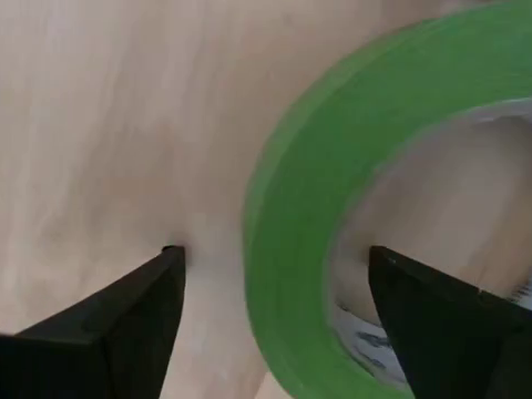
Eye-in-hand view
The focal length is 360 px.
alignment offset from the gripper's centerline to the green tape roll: right 4 cm, then up 6 cm
